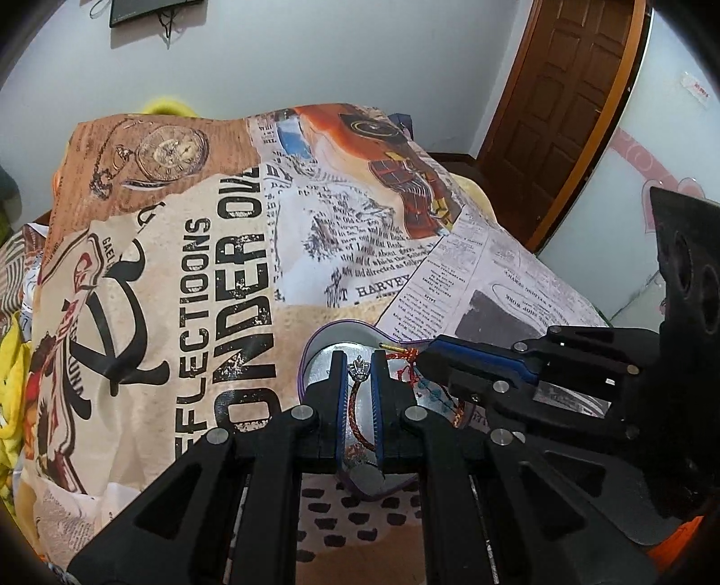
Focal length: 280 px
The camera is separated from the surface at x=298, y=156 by 0.44 meters.
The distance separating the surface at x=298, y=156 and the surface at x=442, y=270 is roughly 0.35 meters.
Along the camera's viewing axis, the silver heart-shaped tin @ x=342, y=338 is 0.16 meters out.
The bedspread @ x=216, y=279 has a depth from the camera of 0.18 meters.
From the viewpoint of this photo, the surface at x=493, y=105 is 1.51 meters away.
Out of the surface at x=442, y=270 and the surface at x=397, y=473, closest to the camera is the surface at x=397, y=473.
